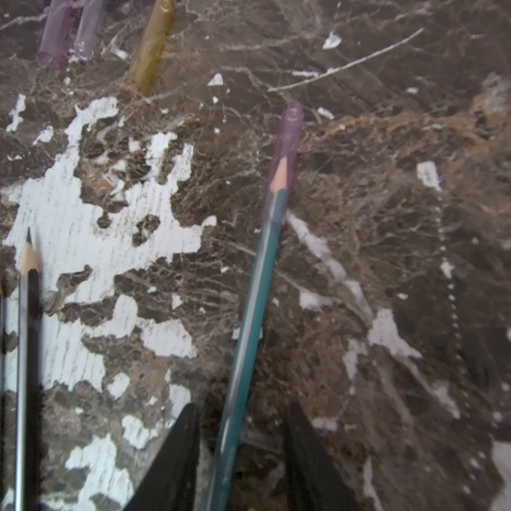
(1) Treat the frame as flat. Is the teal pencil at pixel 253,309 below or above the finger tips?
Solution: above
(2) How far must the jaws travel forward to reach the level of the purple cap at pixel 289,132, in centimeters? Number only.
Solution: 6.4
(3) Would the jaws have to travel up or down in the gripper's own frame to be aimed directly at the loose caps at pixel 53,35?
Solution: up
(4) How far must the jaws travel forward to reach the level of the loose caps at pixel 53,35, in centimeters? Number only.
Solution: 12.1
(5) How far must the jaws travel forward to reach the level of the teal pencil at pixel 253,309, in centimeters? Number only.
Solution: 2.2
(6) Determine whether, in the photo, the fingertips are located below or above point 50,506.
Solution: above
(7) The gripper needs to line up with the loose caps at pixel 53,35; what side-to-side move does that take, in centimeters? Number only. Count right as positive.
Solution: -10.0
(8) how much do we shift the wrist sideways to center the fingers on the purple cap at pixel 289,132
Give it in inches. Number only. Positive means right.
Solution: 0.8
